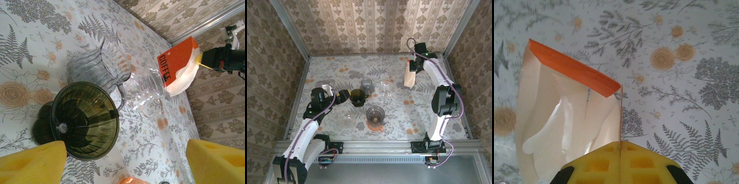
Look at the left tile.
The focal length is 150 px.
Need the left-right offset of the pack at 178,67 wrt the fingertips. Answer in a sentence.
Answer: The lateral move that lines the hand up with the pack at 178,67 is 16.6 centimetres right.
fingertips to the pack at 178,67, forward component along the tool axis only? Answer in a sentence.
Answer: To be level with the pack at 178,67, the gripper must still advance 38.2 centimetres.
